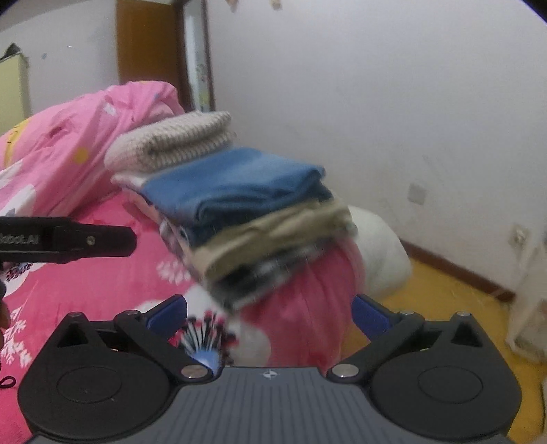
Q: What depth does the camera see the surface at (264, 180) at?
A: 0.352 meters
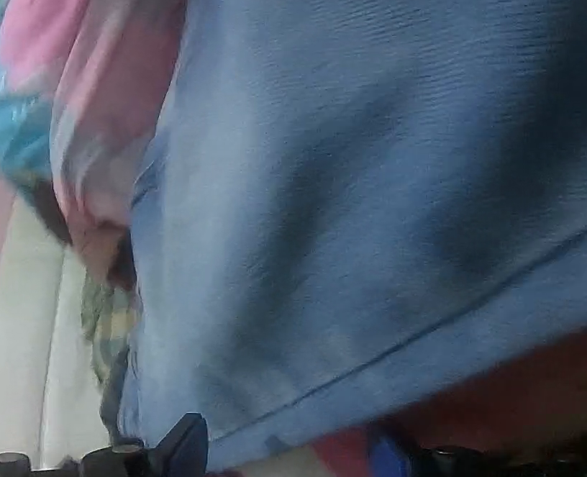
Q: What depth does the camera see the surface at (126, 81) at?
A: 0.619 meters
